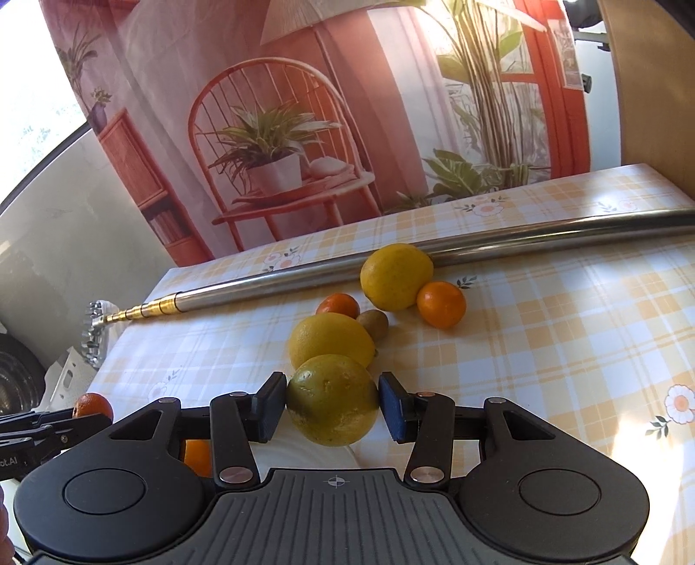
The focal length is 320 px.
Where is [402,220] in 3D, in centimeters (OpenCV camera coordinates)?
(9.2, -10.9, 40.9)

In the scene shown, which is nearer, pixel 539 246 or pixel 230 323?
pixel 539 246

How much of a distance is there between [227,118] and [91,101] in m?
0.521

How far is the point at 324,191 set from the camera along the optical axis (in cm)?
74.0

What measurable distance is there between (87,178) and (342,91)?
3.415 feet

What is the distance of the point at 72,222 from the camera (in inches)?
37.43

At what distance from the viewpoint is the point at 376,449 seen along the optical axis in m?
0.201

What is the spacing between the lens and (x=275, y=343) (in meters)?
0.319

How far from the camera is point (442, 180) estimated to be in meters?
0.647

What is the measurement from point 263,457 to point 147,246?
1252mm

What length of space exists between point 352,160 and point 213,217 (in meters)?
0.439

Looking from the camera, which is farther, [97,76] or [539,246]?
[97,76]

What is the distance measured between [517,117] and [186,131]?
29.94 inches

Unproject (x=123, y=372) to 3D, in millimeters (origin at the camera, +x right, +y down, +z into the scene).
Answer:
(-303, 99, 394)

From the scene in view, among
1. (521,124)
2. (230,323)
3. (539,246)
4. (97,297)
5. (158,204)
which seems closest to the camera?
(539,246)

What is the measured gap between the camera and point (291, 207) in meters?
0.791

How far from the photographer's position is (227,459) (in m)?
0.063

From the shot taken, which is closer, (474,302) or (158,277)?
(474,302)

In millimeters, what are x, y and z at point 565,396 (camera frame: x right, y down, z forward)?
(153, 61, 167)

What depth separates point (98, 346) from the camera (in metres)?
0.563

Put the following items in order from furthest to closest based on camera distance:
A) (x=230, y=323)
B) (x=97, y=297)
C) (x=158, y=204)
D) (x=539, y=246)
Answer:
(x=97, y=297) → (x=158, y=204) → (x=230, y=323) → (x=539, y=246)

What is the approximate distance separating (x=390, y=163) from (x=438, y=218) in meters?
0.339

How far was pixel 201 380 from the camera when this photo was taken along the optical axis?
1.053 feet
